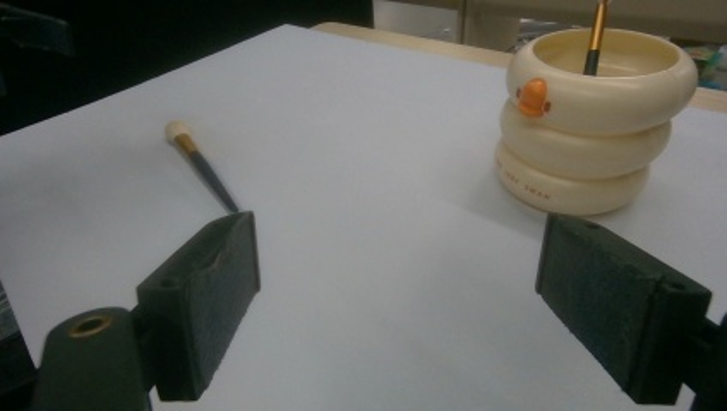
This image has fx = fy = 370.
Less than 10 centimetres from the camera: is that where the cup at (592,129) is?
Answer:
No
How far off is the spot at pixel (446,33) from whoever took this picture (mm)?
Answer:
Around 2263 millimetres
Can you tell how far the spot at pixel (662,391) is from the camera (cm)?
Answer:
Around 6.8 centimetres
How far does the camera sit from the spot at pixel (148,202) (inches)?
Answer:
Around 12.8 inches
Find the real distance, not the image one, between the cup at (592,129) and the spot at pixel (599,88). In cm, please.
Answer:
Around 2.3 centimetres
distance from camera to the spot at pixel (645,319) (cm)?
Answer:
Around 6.7 centimetres
